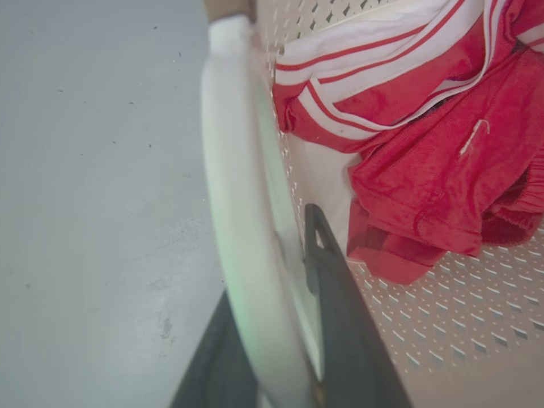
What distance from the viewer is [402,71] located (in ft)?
0.60

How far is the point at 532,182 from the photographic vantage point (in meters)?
0.16

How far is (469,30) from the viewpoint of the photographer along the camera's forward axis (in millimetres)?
170

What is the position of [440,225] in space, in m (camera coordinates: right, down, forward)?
(0.123, 0.016, 0.192)

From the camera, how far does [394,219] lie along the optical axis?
0.20 metres

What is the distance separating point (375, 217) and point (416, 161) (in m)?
0.05

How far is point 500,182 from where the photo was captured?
0.17 metres

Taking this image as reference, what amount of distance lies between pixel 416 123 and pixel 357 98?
4.8cm

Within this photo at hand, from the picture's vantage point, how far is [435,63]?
178 millimetres

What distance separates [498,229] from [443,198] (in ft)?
0.20

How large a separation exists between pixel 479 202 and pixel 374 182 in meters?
0.07

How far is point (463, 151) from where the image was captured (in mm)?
181

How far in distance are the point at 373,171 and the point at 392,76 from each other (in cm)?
6.8

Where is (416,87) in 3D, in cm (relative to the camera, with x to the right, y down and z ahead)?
(10.2, -8.3, 18.4)

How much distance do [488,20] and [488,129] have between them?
0.07 m

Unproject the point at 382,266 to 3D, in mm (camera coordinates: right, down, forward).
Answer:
(86, 49, 211)

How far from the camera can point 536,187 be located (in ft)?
0.53

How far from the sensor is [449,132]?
183 millimetres
